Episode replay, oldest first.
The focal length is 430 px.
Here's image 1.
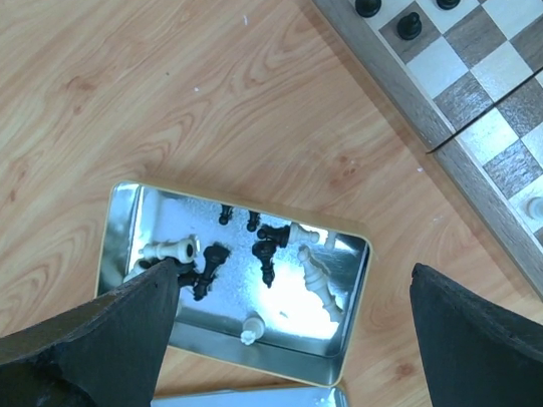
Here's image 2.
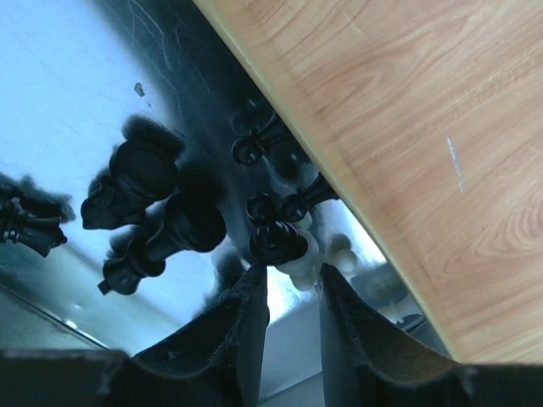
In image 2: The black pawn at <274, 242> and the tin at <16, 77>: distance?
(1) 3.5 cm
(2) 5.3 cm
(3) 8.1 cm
(3)

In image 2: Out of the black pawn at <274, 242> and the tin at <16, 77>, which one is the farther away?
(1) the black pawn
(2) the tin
(1)

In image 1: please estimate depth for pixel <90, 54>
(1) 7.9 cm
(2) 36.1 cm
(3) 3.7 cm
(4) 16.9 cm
(2)

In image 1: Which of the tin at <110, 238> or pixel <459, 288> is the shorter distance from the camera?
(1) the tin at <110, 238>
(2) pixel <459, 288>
(2)

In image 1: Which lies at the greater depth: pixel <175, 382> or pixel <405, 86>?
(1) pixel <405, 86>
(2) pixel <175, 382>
(2)

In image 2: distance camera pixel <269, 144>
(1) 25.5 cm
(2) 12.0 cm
(2)

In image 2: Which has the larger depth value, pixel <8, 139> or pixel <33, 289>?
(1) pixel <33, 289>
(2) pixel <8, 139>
(1)

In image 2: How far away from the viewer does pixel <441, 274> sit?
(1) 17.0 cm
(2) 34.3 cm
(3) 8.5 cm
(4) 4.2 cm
(1)

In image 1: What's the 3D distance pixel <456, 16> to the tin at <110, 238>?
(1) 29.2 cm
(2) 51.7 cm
(1)

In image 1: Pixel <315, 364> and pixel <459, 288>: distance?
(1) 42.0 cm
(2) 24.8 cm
(2)

